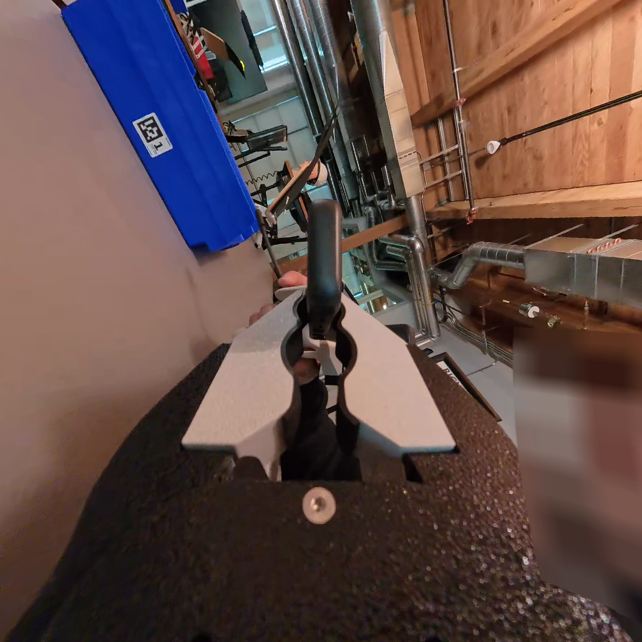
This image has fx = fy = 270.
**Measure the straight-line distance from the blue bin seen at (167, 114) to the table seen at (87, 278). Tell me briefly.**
I'd say 26.9 centimeters.

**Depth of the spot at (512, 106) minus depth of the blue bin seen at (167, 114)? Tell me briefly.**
It's 232.5 centimeters deeper.

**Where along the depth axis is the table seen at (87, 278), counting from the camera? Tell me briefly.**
Approximately 17.3 centimeters.

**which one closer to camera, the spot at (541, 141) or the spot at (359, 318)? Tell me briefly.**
The spot at (359, 318) is closest.

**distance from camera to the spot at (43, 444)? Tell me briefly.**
11.3 centimeters from the camera.

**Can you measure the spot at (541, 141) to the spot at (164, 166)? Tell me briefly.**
I'd say 345.7 centimeters.

